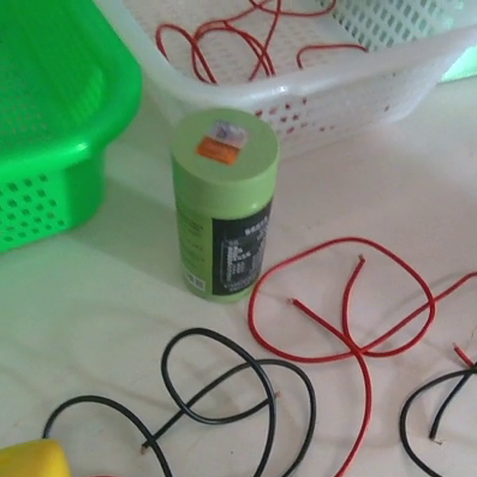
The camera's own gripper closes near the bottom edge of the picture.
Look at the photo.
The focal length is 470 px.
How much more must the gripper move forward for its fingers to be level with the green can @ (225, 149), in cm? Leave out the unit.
14.7
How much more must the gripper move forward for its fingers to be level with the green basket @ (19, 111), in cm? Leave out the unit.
29.2
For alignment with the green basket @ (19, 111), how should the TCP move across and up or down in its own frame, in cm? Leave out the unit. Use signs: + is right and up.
[-20.5, 4.0]
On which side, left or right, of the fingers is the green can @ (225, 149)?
left
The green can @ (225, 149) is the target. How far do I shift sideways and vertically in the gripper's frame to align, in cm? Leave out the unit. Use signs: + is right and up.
[-3.4, 3.6]
